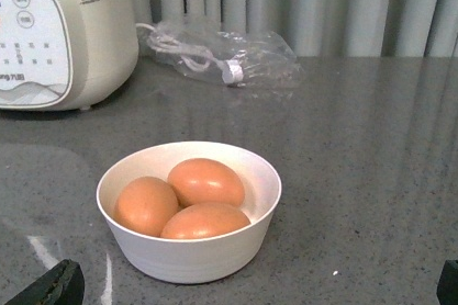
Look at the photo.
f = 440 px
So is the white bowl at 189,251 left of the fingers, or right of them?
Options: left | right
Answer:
left
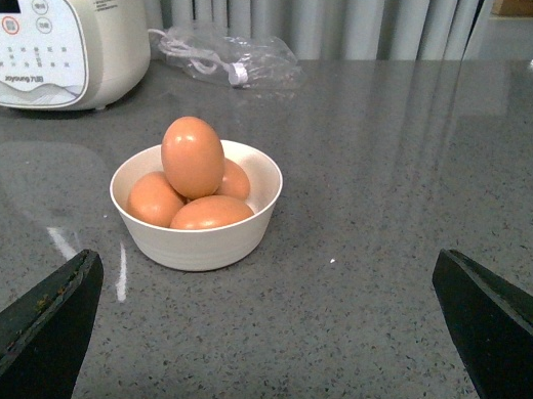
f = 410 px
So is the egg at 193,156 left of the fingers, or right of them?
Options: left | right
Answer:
left
